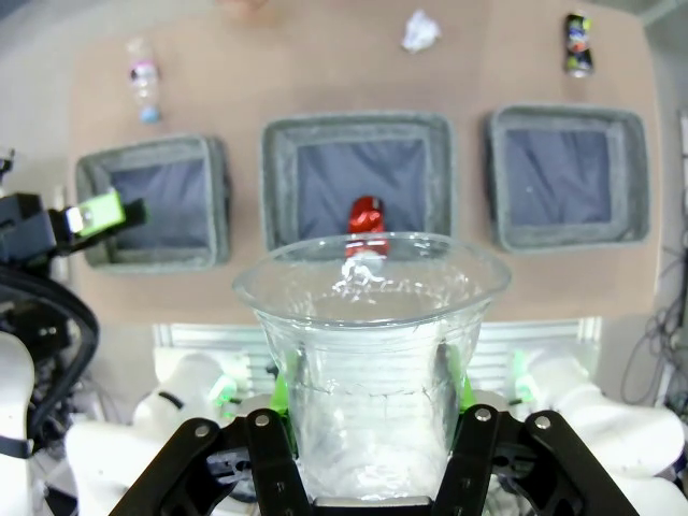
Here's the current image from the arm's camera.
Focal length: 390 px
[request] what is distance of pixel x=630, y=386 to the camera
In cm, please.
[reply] 151.6
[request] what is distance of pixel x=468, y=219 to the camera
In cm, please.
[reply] 62.4
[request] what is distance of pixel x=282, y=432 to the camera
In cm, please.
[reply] 10.1
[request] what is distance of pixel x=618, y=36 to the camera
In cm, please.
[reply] 52.1
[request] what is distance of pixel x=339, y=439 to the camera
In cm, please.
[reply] 10.2
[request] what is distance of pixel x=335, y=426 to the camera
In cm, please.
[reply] 10.1
